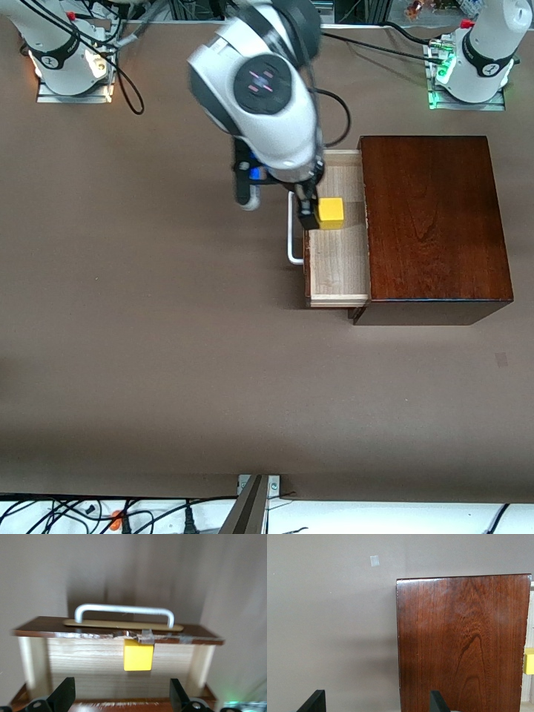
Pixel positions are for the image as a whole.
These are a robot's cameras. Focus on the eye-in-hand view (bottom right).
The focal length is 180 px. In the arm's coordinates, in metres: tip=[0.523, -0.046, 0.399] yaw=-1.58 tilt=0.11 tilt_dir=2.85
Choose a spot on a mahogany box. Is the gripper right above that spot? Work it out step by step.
Mahogany box: at (461, 653)
Where the gripper would land: (389, 622)
Error right in the image ~ 0.150 m
Error up in the image ~ -0.031 m
Image right, in the arm's axes = (cos(yaw), sin(yaw)) = (cos(-1.58), sin(-1.58)) = (-0.009, -1.000)
Image up, in the arm's axes = (-sin(yaw), cos(yaw)) = (1.000, -0.009)
Move = error right * image right + error up * image up = 0.150 * (-0.009, -1.000) + (-0.031) * (1.000, -0.009) = (-0.032, -0.150) m
Goal = tip + move = (0.523, -0.046) + (-0.032, -0.150) = (0.491, -0.196) m
Distance to move = sqrt((-0.032)**2 + (-0.150)**2) = 0.153 m
Lined up (within 0.02 m)? 0.153 >= 0.02, so no
